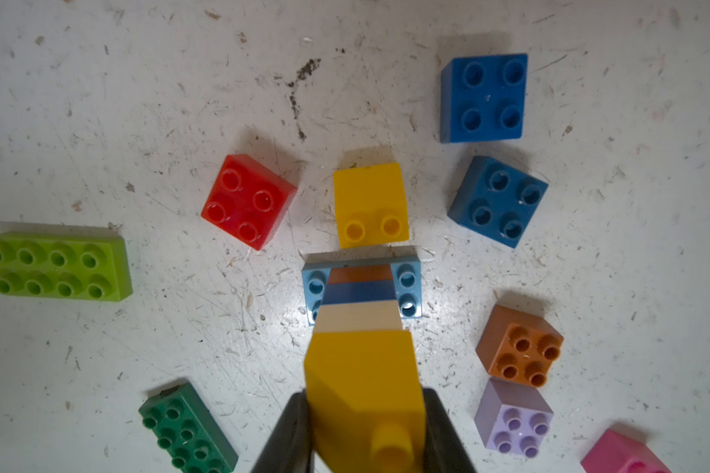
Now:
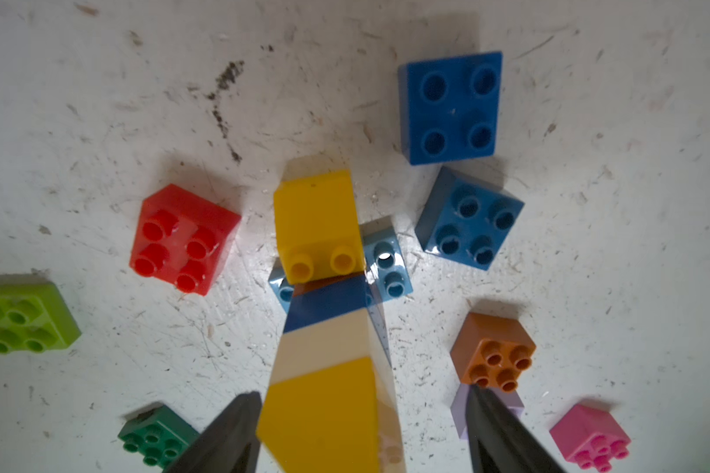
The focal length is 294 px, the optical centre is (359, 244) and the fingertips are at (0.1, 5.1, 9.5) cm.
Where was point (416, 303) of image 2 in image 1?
[445, 290]
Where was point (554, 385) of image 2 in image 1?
[583, 402]
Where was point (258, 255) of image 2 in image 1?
[306, 227]
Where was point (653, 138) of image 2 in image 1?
[659, 145]
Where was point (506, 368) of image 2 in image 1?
[533, 362]
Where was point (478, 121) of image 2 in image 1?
[509, 105]
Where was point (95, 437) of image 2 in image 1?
[113, 415]
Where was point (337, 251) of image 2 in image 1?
[387, 217]
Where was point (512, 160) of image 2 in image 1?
[535, 155]
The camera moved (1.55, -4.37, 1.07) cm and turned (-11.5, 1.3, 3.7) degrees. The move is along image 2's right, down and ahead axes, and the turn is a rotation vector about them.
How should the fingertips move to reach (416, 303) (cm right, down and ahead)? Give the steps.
Match in image 1: (445, 290)
Lens distortion: small
With the camera's turn undone = (445, 290) rotated by (11.5, -1.3, -3.7) degrees = (438, 225)
Disparity in y = 225 - 303 = -78 px
Pixels from centre = 225 - 244 = -19 px
Depth = (focal length · move down - pixels from centre · move ahead) / disparity = (294 · (-4.37) - (-19) · 1.07) / (-78) = (-1284.78 - (-20.33)) / (-78) = -1264.45 / (-78) = 16.2 cm
Right of the camera ≈ 3.1 cm
Down from the camera ≈ 3.1 cm
From the fingertips = (right, down, depth) - fingertips = (3.1, 3.1, 16.2) - (0.1, 5.1, 9.5) = (3.0, -2.0, 6.7) cm
Is that point where the fingertips would close? no
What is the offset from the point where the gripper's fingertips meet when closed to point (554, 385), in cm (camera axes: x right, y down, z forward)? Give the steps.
Match in image 1: (583, 402)
Lens distortion: small
With the camera's turn undone = (583, 402) rotated by (11.5, -1.3, -3.7) degrees = (563, 318)
Disparity in y = 318 - 385 = -67 px
Pixels from centre = 318 - 244 = 74 px
Depth = (focal length · move down - pixels from centre · move ahead) / disparity = (294 · (-4.37) - 74 · 1.07) / (-67) = (-1284.78 - 79.18) / (-67) = -1363.96 / (-67) = 20.4 cm
Right of the camera ≈ 13.6 cm
Down from the camera ≈ 9.1 cm
From the fingertips = (right, down, depth) - fingertips = (13.6, 9.1, 20.4) - (0.1, 5.1, 9.5) = (13.5, 4.0, 10.9) cm
Is that point where the fingertips would close? no
